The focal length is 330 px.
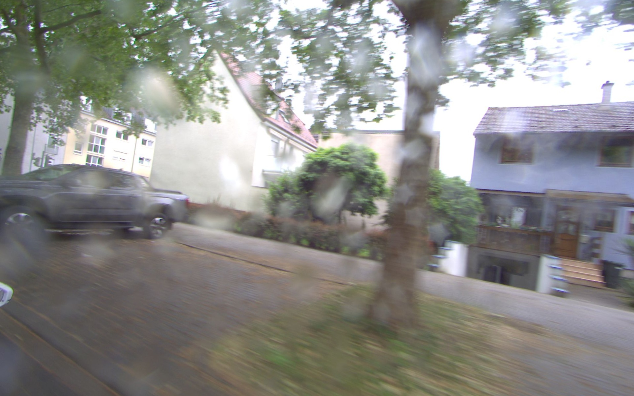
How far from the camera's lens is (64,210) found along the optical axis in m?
7.40

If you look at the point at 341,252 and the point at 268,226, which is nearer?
the point at 341,252

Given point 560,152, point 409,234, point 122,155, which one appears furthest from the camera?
point 122,155

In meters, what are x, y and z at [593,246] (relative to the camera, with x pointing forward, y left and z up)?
(12.89, -10.90, -1.48)

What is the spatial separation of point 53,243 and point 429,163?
8.19 meters

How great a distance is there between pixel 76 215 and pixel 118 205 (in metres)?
1.02

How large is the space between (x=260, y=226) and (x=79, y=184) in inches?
262

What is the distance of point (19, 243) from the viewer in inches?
262

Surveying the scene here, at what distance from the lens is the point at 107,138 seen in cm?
4430

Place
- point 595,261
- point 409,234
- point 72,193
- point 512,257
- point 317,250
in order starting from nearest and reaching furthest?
point 409,234, point 72,193, point 317,250, point 595,261, point 512,257

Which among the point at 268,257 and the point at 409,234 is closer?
the point at 409,234

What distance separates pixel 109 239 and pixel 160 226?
1296 mm

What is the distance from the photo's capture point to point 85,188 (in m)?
7.82

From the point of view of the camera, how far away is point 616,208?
12.9m

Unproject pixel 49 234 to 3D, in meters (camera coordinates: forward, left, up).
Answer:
(8.46, 6.98, -0.68)

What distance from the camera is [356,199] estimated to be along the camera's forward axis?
13353mm

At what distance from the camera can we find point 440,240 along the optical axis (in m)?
13.9

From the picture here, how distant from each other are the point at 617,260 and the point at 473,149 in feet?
22.8

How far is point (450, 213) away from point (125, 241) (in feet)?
37.7

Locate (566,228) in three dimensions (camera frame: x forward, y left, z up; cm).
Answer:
(1374, -1045, -89)

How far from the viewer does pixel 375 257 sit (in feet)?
36.2

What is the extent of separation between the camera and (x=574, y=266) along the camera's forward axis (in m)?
12.0

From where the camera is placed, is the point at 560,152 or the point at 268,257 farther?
the point at 560,152
